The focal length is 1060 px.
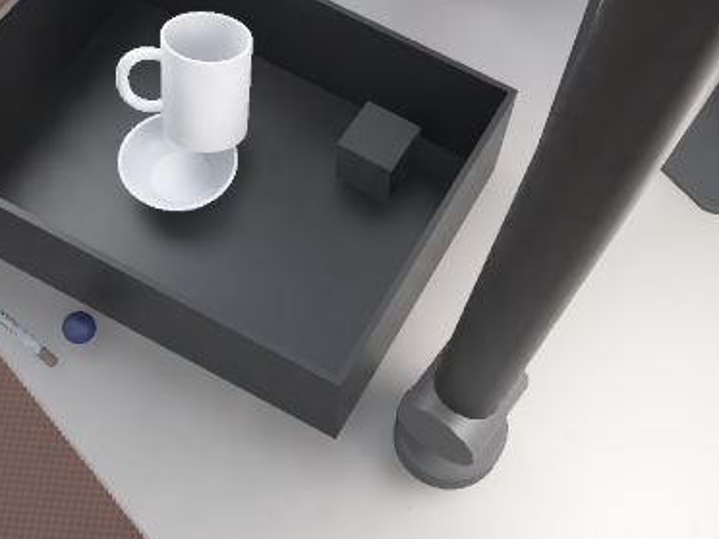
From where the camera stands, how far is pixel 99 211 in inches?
36.79

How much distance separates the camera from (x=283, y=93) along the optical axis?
100.1 centimetres

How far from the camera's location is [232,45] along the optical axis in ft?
2.992

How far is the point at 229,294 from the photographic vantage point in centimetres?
90.4

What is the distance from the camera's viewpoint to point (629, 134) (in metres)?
0.406

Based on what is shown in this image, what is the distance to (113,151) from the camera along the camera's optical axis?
963 mm

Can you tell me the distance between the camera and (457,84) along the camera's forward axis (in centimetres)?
89.6

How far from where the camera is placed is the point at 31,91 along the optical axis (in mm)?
968

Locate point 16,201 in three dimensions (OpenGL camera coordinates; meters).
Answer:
(-0.297, 0.058, -0.935)

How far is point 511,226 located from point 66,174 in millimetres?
548

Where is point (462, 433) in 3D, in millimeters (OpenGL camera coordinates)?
(72, -115, -731)

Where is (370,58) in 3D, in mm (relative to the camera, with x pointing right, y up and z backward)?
(10, 184, -930)

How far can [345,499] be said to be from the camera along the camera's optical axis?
32.68 inches
